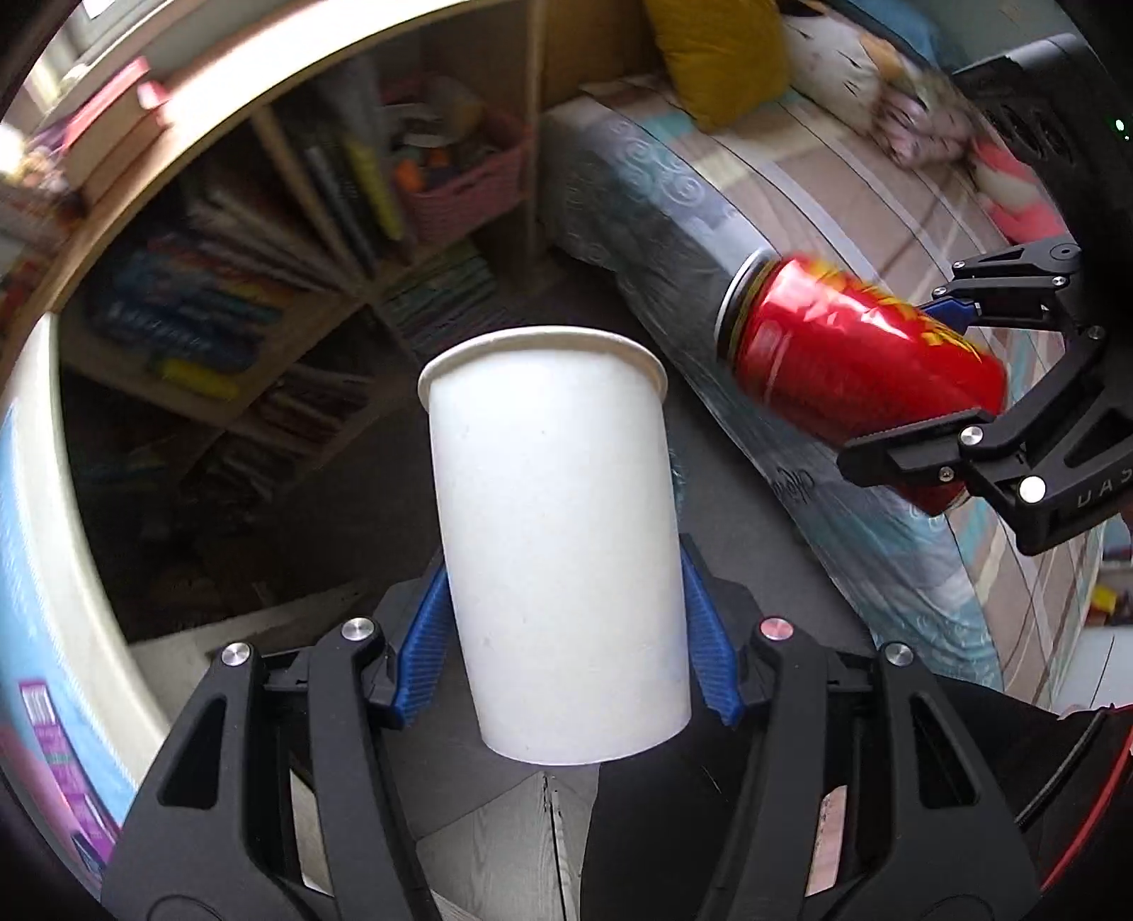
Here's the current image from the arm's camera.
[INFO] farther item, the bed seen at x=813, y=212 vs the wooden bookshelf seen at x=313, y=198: bed
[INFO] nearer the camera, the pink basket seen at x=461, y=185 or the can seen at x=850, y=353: can
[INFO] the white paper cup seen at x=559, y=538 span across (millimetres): 46
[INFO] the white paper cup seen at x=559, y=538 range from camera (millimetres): 70
